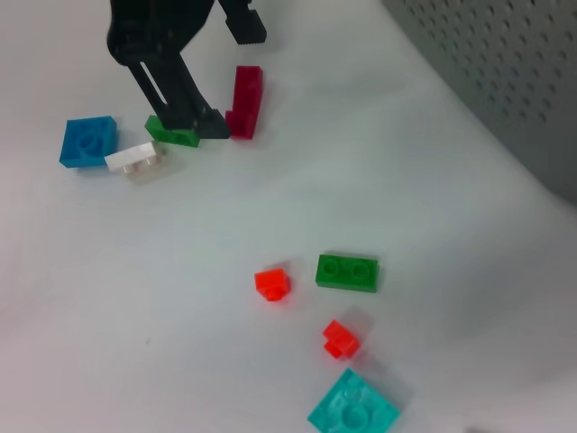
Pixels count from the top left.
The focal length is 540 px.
Judging by eye, the point at (489,233) is 0.28m from the camera.
Ranking the point at (526,25) and the point at (297,165) by depth, the farther comes out as the point at (297,165).
From where the picture was taken, the point at (70,409) is about 0.30m away.
